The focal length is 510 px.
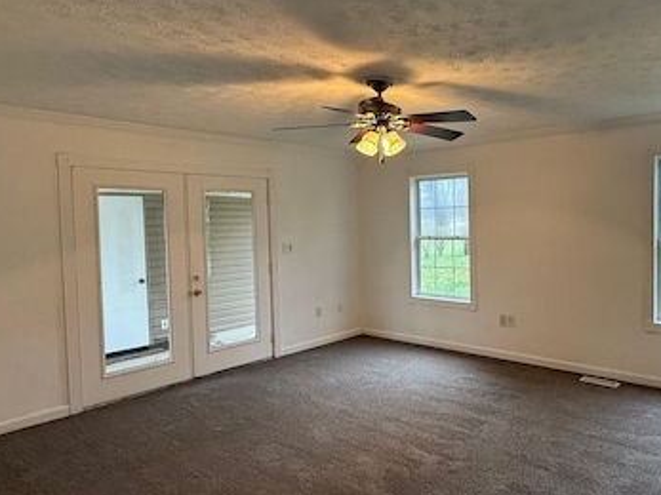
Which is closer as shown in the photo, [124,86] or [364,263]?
[124,86]

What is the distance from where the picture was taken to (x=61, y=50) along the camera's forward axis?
113 inches

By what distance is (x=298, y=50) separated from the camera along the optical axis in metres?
2.62

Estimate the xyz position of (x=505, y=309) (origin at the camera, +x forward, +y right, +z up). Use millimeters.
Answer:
(5180, 1864, -653)

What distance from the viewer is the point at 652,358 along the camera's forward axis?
4.07 metres

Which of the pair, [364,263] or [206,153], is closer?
[206,153]

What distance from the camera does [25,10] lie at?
2.35m

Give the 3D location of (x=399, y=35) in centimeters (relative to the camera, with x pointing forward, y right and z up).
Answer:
(235, 33, 99)

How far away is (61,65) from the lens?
3137 mm

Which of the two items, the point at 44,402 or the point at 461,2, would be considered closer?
the point at 461,2

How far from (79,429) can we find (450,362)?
3211 mm

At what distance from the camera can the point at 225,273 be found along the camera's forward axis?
550cm

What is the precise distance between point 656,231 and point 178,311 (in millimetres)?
4387

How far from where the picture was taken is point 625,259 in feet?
13.7

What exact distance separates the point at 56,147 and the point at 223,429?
255 cm

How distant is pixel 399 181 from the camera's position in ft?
20.2

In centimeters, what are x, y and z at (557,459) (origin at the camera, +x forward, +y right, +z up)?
(303, 143, -133)

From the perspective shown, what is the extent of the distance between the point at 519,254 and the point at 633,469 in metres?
2.54

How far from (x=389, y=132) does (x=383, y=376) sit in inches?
106

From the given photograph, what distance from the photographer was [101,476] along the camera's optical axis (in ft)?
11.5

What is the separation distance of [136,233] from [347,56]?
308cm

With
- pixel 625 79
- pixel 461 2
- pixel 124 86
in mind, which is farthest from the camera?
pixel 124 86

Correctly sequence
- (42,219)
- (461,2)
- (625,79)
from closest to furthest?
(461,2) < (625,79) < (42,219)
